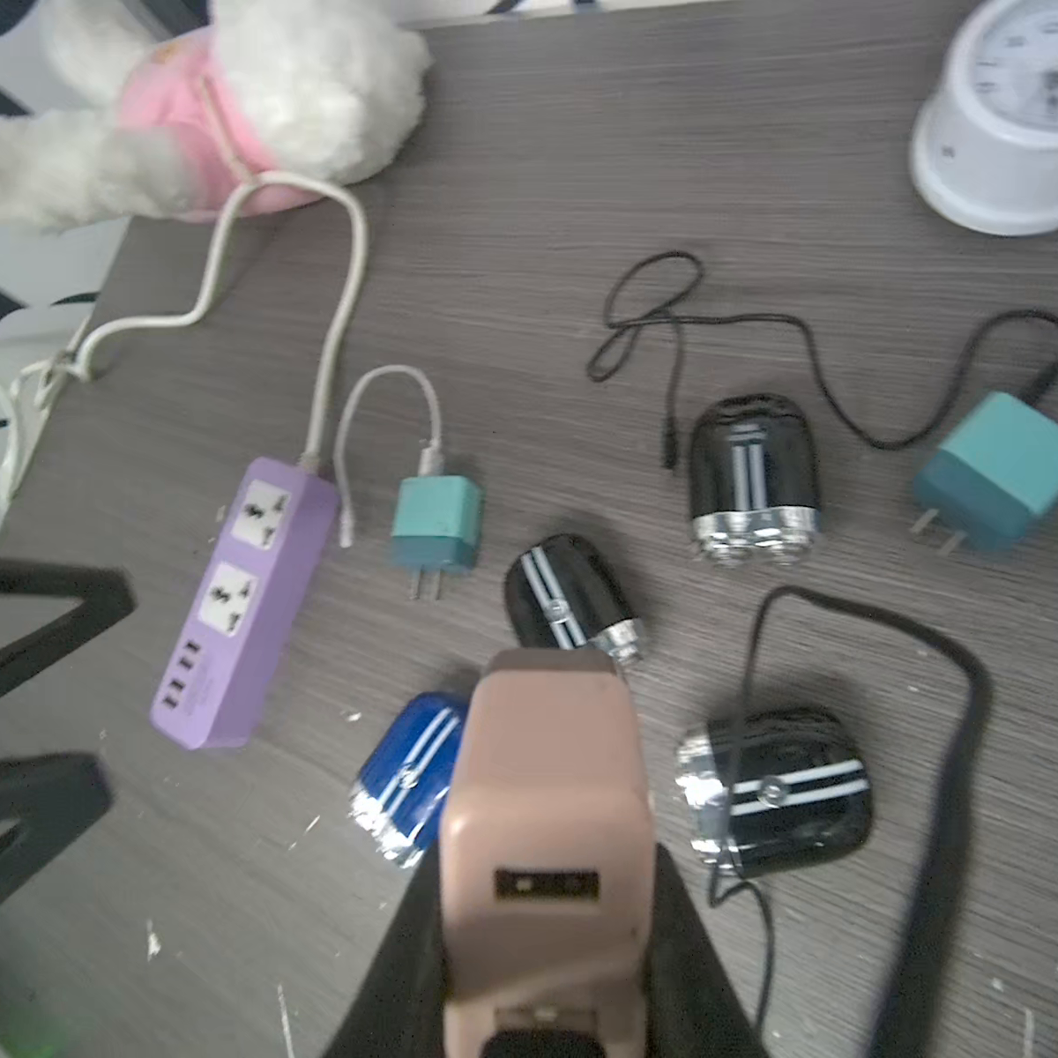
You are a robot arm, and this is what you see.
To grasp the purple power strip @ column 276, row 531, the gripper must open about 2.3 inches.
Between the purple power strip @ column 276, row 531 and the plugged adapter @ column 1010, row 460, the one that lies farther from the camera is the purple power strip.
